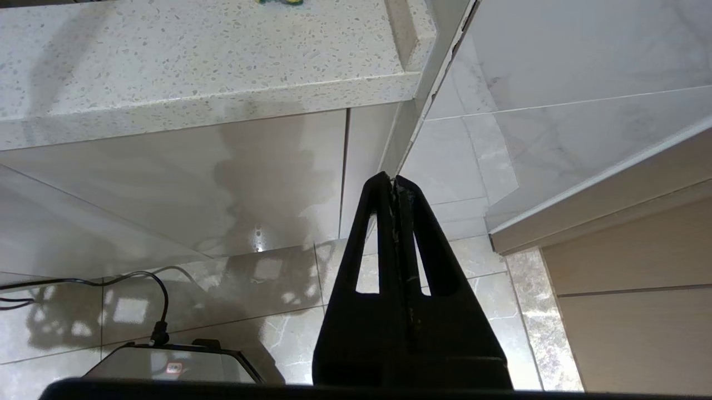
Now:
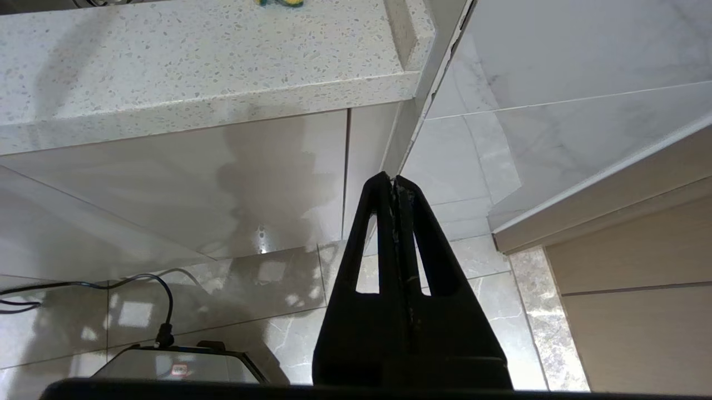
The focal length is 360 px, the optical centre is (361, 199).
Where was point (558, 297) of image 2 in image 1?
[553, 298]
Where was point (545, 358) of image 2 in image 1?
[540, 358]
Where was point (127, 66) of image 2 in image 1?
[123, 62]
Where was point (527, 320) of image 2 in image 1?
[522, 321]
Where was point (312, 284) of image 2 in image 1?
[309, 282]
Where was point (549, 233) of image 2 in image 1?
[546, 234]
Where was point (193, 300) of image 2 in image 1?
[188, 298]
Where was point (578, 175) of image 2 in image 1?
[575, 177]
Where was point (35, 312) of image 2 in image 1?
[29, 309]
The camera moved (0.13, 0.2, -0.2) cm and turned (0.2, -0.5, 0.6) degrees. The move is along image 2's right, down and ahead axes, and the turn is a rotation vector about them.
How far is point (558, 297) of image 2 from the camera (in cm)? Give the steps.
In image 1: (553, 298)
Lens distortion: small
Without the rotation = (553, 298) rotated by (-0.2, 0.5, -0.6) degrees = (558, 298)
Parallax in y = 298 - 297 = 1 px, too small to triangulate
Depth ~ 107.1 cm
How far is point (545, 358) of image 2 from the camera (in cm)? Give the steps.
In image 1: (540, 358)
Lens distortion: small
Without the rotation = (540, 358) rotated by (-0.2, 0.5, -0.6) degrees = (546, 358)
Parallax in x = 546 - 545 = 1 px, too small to triangulate
Depth ~ 101.9 cm
